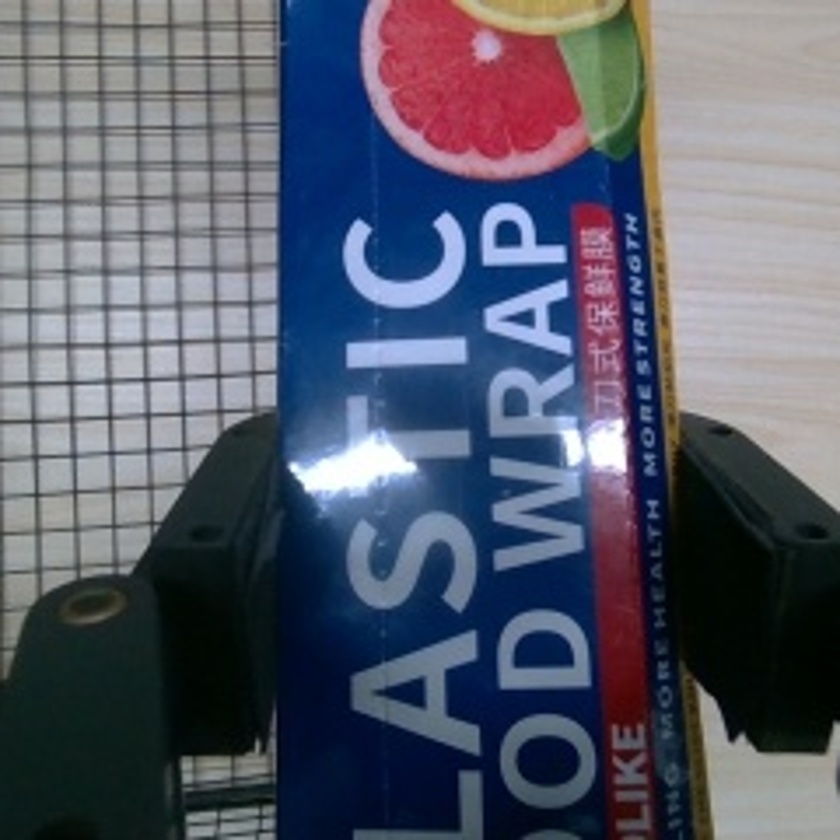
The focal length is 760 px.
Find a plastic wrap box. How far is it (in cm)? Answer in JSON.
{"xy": [474, 351], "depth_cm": 7.7}
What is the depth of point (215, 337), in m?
0.274
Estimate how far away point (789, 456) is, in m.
0.298
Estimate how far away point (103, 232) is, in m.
0.271
